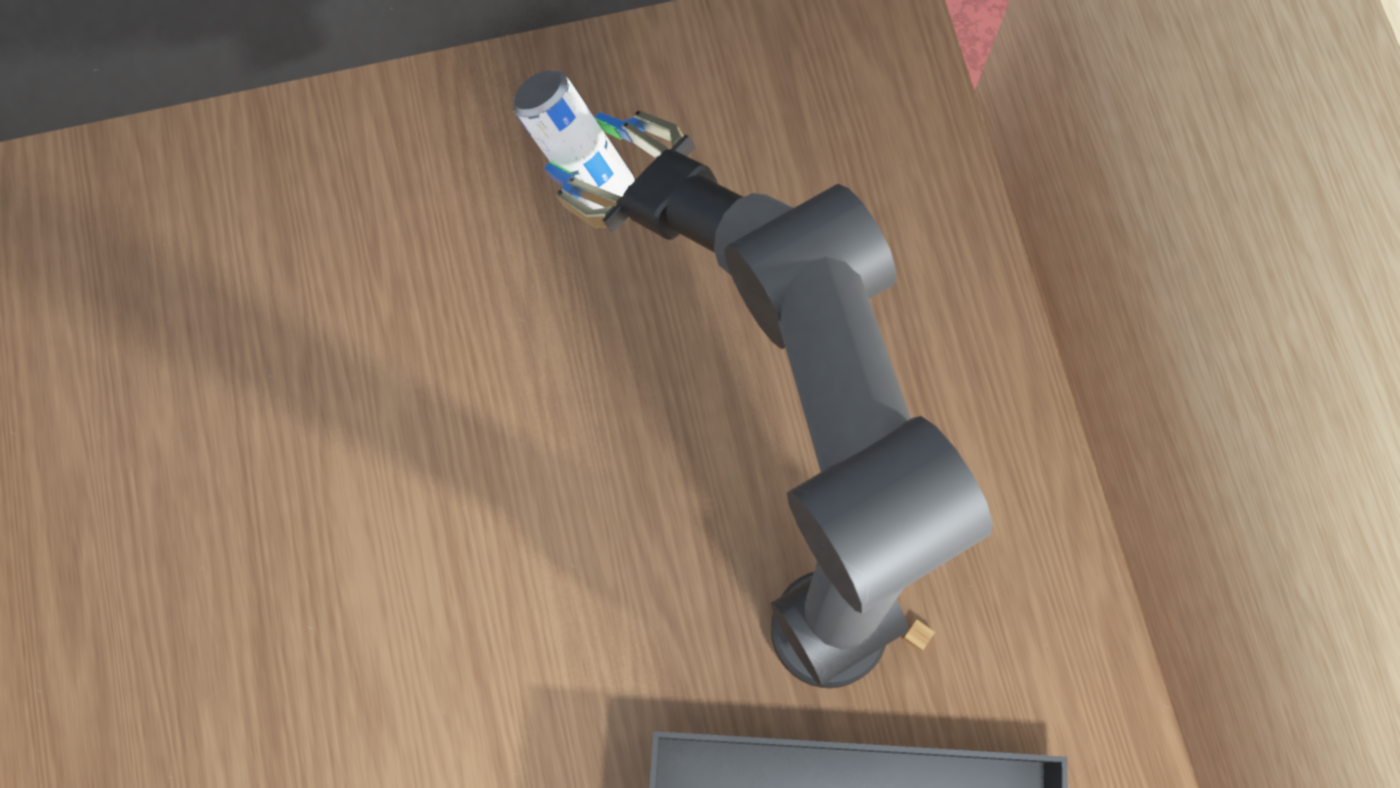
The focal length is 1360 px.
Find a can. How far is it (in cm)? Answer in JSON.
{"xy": [569, 132], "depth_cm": 115.1}
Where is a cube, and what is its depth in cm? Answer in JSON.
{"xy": [918, 635], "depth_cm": 133.0}
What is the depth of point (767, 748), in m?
1.32
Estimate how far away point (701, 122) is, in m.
1.50
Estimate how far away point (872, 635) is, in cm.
120.4
